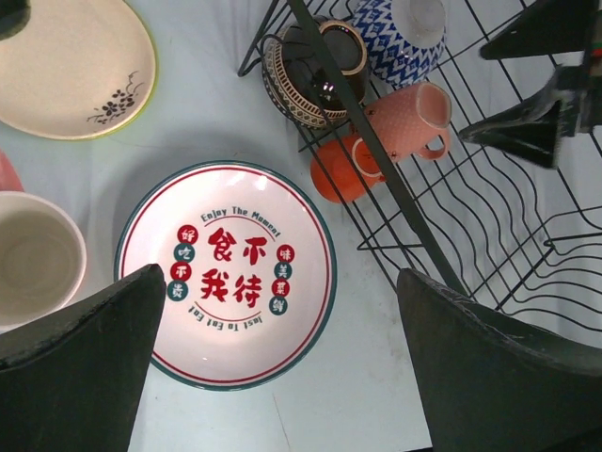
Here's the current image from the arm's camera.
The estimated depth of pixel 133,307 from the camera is 4.6 inches.
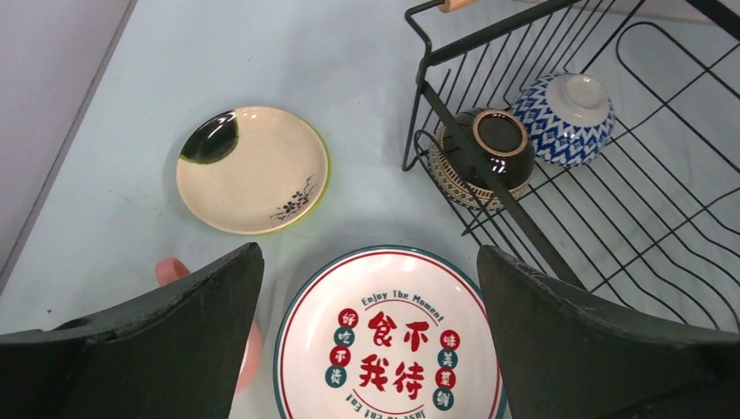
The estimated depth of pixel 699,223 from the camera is 16.8 inches.
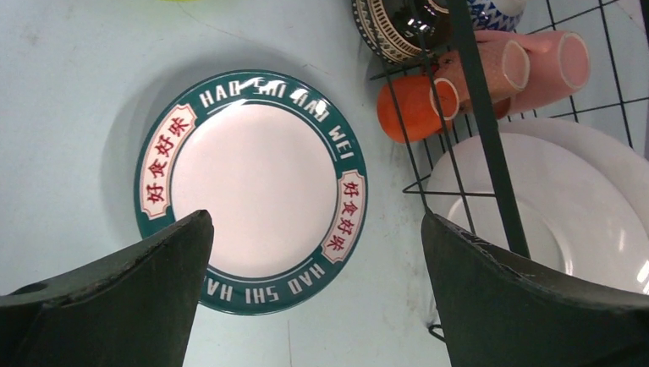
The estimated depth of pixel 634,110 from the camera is 27.7 inches.
